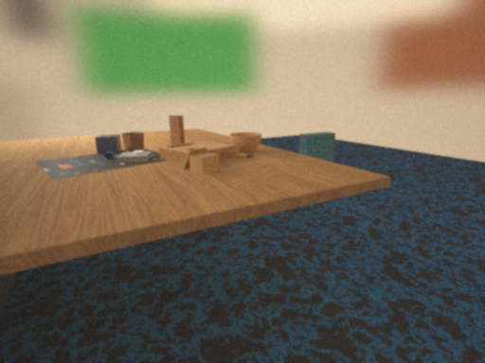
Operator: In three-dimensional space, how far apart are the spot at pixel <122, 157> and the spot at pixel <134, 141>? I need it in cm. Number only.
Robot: 15.1
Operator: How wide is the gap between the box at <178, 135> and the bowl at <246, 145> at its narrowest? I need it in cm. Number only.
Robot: 23.1
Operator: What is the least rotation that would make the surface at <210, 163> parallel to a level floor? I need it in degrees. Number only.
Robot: 90
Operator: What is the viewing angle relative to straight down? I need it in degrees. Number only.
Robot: 74
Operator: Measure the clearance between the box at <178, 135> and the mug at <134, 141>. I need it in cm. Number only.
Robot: 13.6
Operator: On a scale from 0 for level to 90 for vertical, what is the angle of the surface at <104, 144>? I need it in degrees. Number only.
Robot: 90
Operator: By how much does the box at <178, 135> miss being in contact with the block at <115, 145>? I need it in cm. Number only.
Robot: 21.1
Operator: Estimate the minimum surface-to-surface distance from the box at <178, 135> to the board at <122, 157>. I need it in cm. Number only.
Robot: 20.1
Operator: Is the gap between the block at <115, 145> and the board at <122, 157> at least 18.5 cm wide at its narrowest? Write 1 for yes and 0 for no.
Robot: 0
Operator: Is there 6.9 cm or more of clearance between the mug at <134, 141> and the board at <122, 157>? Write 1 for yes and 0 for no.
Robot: 0
